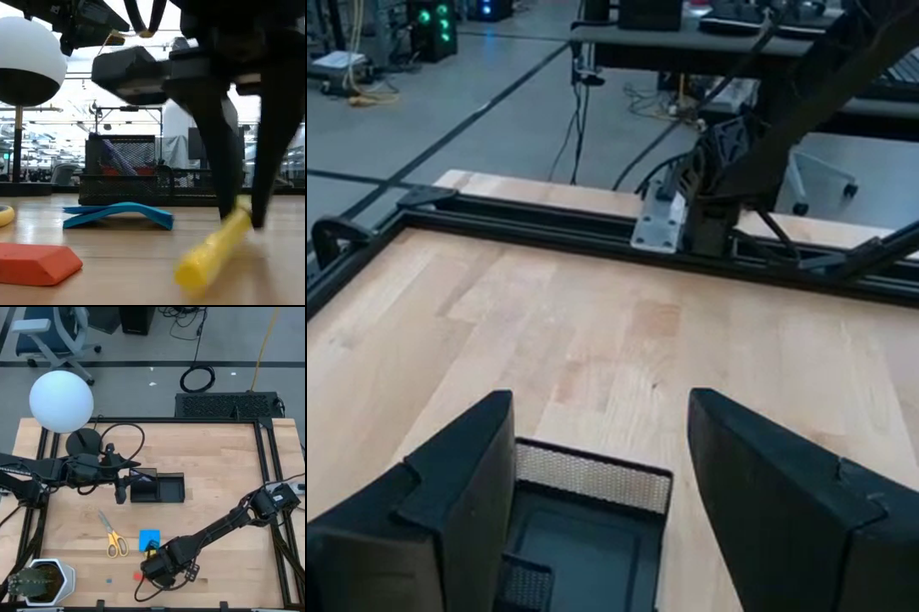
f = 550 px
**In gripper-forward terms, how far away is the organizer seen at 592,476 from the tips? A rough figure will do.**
21 cm

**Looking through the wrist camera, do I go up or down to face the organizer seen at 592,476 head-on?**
Down

